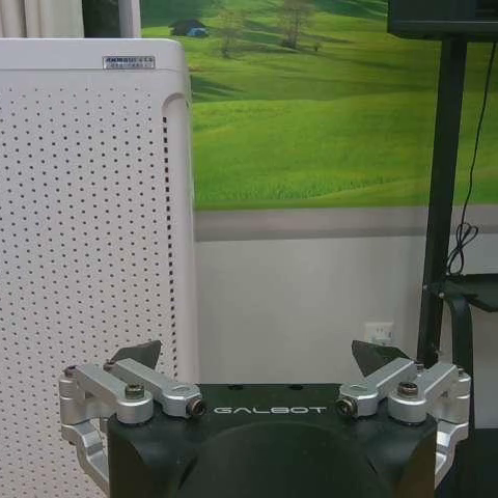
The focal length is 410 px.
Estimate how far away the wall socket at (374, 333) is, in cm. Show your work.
Actual span ≈ 8.2 cm
Opposite edges: (364, 333), (392, 333)
Span in pixels = 392 − 364 = 28 px
Depth = focal length × actual span / span in pixels = 410 × 8.2 / 28 = 120.1 cm
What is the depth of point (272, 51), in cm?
102.6
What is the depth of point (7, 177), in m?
0.56
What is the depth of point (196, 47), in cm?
101.5
